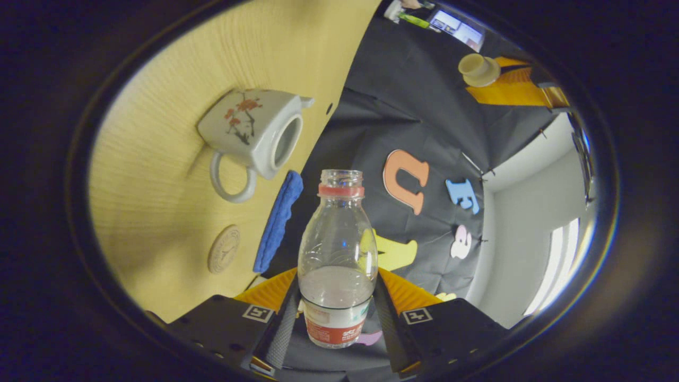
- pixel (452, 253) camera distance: 84.1 centimeters.
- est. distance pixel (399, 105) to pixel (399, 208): 67.1 centimeters.
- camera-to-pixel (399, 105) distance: 82.4 centimeters.
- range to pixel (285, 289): 9.4 centimeters.
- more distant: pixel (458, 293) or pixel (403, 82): Pixel (458, 293).
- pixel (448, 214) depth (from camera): 91.9 centimeters.
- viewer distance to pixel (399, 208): 79.6 centimeters.
